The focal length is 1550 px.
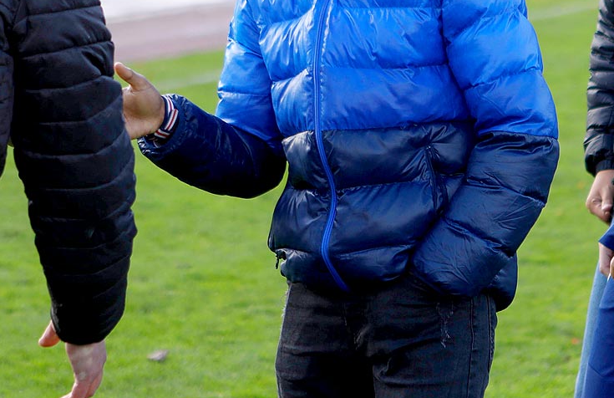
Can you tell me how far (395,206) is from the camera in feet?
9.70

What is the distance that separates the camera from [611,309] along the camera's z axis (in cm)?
335

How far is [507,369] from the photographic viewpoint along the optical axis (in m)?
5.59

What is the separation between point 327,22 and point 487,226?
0.51 meters

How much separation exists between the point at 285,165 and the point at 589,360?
31.2 inches

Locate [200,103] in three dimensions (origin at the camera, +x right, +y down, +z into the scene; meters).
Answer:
(-0.71, -0.63, 10.17)

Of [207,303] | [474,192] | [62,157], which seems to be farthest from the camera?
[207,303]

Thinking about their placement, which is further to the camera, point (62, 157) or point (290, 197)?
point (290, 197)

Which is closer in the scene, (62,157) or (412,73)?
(62,157)

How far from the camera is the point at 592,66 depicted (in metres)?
4.14

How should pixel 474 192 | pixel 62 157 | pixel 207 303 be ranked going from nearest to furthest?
pixel 62 157 → pixel 474 192 → pixel 207 303

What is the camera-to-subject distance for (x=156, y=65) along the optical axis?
1168 cm

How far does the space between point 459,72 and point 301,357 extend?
0.64 meters

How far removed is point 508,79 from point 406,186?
28 centimetres

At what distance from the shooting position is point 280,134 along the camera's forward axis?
3317 mm

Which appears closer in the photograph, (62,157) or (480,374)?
(62,157)

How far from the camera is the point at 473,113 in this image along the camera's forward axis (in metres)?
2.98

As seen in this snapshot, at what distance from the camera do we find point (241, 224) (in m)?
7.66

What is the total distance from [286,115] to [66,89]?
0.80 meters

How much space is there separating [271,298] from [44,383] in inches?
48.9

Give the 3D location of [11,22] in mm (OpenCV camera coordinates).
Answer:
(-442, -264, 2293)

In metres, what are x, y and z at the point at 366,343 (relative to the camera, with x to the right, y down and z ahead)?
(0.11, 0.28, 3.00)

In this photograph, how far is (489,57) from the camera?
115 inches
